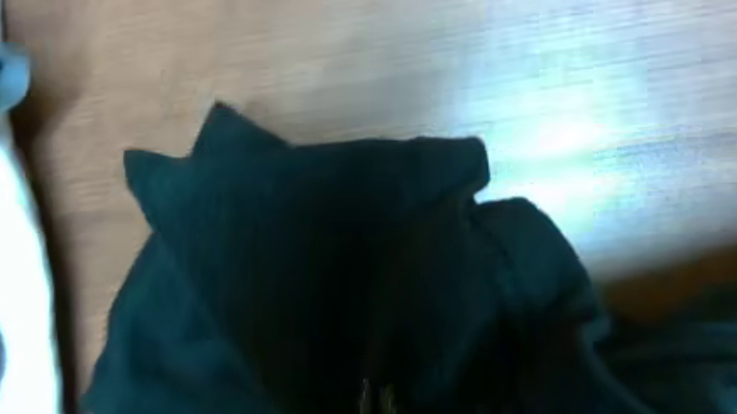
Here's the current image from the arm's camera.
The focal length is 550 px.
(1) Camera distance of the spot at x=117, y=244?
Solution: 25.6 cm
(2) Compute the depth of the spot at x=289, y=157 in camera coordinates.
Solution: 23.8 cm
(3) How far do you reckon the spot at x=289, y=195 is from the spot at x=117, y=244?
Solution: 8.9 cm
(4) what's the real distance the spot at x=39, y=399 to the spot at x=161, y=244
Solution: 8.1 cm
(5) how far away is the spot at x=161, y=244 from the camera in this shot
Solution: 24.6 cm
